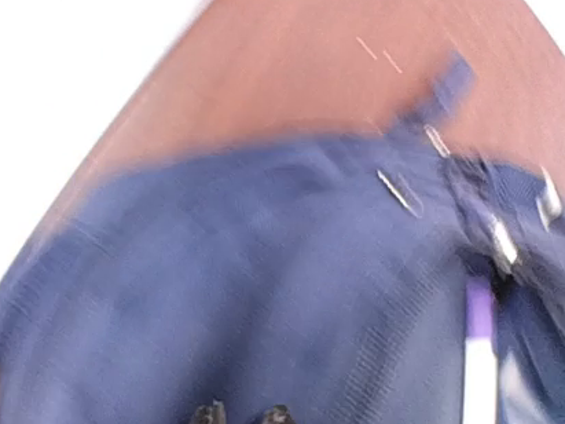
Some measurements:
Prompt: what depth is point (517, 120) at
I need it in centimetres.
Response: Maybe 37.3 centimeters.

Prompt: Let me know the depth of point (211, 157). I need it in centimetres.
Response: Depth: 24.0 centimeters.

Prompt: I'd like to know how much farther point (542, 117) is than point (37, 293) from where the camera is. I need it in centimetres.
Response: The gap is 20.5 centimeters.

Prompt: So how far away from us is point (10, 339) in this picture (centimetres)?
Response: 18.0 centimeters or so.

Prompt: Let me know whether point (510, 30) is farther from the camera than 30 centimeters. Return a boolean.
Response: True

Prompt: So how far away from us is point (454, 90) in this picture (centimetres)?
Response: It's about 33.5 centimeters away.

